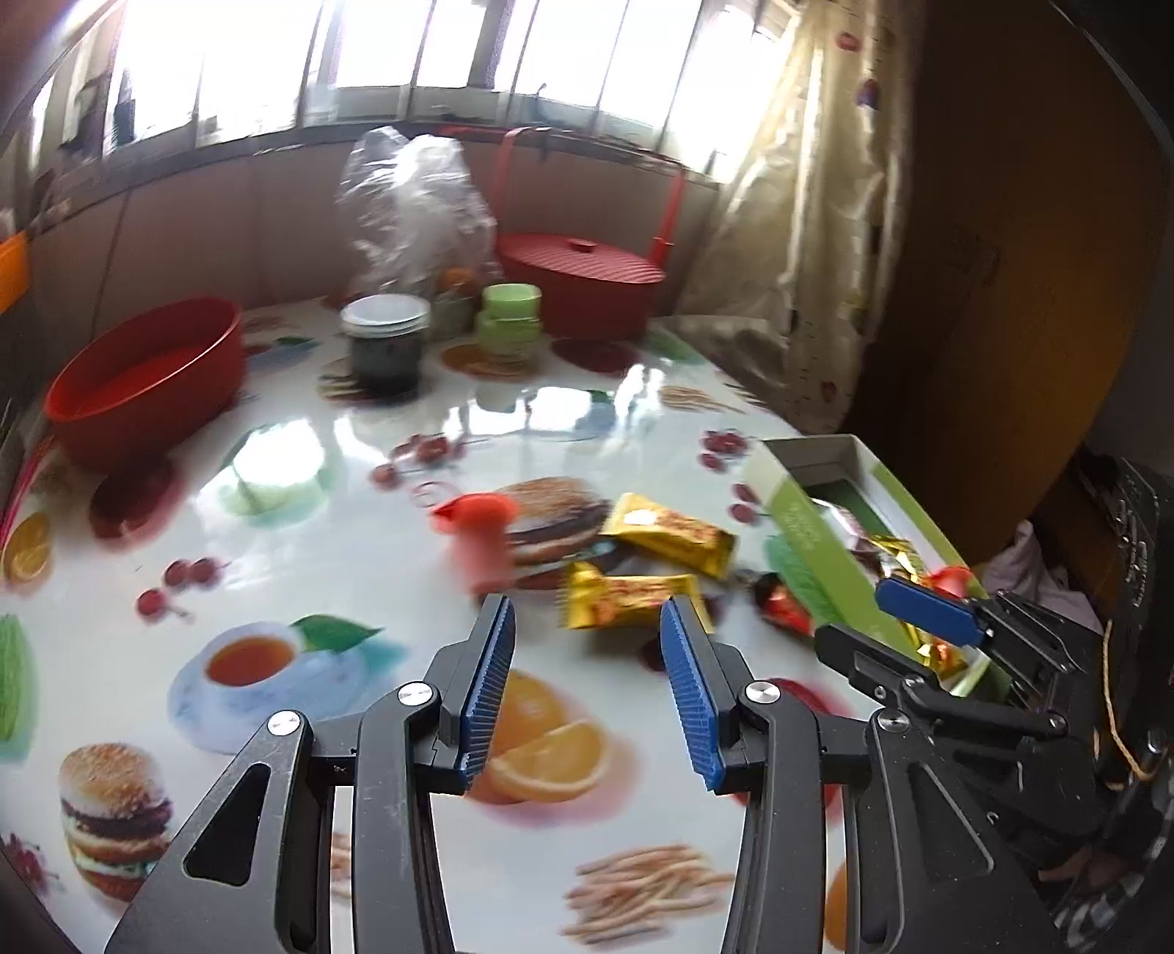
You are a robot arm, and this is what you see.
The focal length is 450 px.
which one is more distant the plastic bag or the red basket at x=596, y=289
The red basket is farther.
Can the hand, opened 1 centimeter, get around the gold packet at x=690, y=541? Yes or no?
no
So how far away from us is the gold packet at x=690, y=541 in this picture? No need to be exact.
Depth: 26 centimeters.
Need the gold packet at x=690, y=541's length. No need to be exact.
Around 8 centimeters, longest side.
